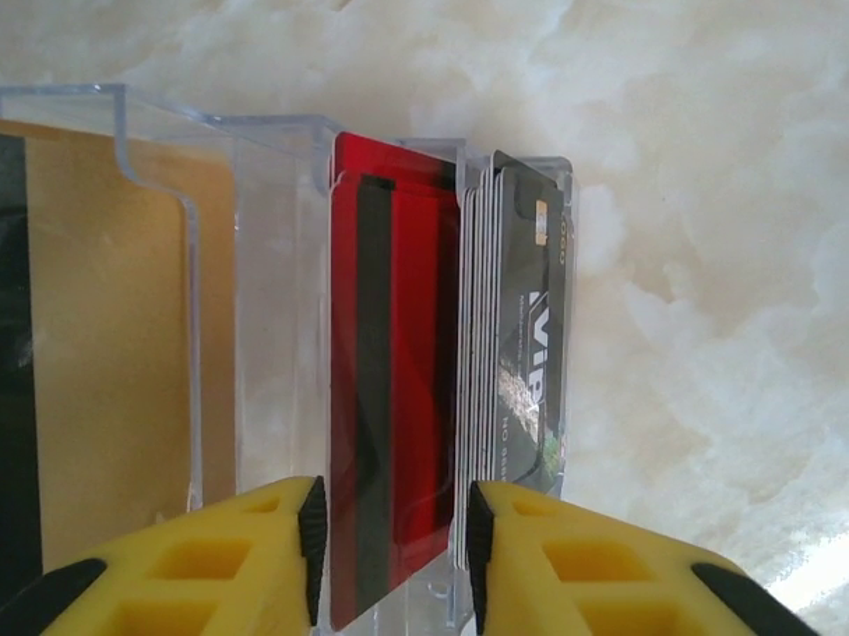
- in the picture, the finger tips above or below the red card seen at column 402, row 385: Below.
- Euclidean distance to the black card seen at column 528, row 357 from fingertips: 55 millimeters.
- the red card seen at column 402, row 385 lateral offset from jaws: 1 millimeter right.
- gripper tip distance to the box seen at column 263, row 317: 106 millimeters.
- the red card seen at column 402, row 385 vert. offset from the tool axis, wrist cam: 7 millimeters up.
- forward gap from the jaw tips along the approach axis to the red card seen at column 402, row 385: 27 millimeters.
